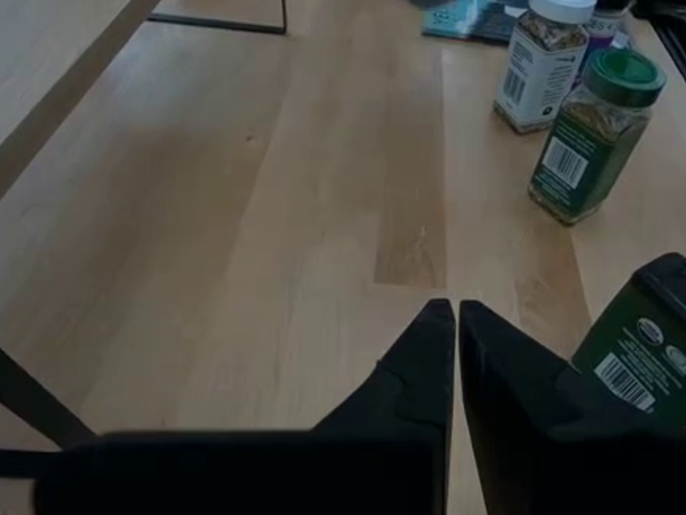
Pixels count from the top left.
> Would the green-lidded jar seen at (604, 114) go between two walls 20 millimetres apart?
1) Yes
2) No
2
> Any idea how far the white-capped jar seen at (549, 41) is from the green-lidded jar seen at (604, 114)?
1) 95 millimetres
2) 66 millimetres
1
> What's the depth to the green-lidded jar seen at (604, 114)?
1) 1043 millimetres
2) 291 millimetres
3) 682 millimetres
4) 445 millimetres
2
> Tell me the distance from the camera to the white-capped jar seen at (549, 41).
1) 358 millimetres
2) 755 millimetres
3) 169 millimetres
1
